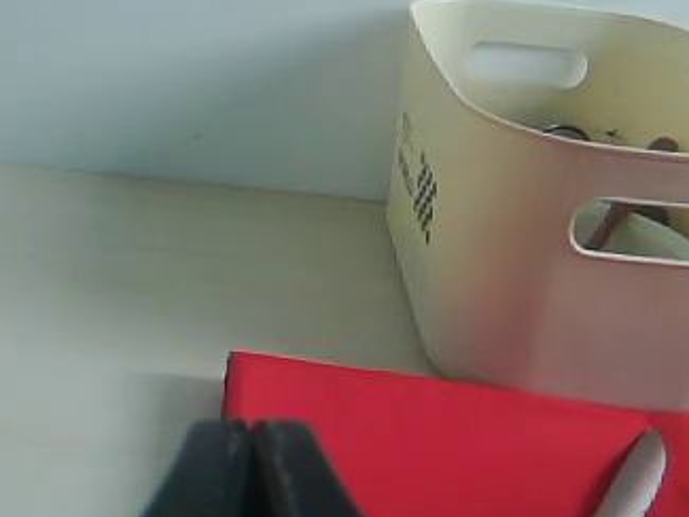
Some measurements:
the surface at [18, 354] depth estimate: 484 mm
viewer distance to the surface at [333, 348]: 527 mm
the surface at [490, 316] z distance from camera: 483 mm
